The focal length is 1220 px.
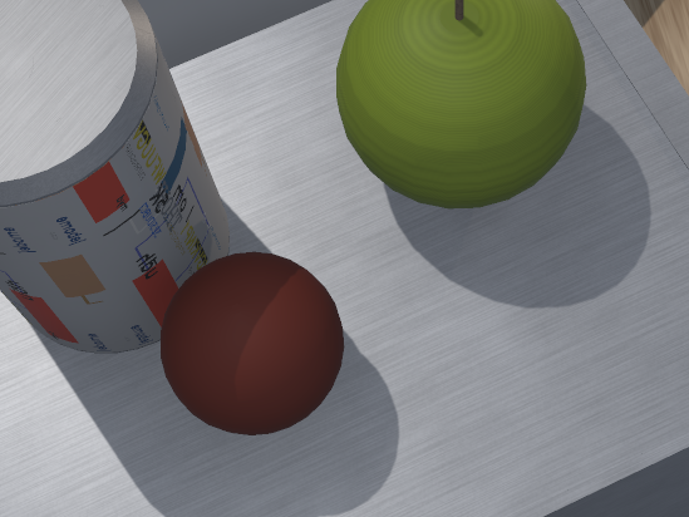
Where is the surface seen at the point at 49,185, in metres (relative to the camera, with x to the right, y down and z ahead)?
(-0.070, -0.017, 0.291)

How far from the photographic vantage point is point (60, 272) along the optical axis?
327 millimetres

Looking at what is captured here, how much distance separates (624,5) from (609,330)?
4.80 inches

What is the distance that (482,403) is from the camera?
370 millimetres

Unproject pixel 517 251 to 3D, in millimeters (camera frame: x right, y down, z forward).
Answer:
(56, -2, 390)

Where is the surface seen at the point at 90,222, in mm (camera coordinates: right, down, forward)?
(-64, -9, 310)

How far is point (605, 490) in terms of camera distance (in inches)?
14.19

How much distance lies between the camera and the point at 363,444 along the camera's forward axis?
0.368 metres

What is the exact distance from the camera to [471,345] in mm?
378

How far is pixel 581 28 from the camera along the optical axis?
0.423 meters

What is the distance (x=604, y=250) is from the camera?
1.270 ft

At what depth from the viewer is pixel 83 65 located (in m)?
0.301

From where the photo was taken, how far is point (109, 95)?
0.973 feet
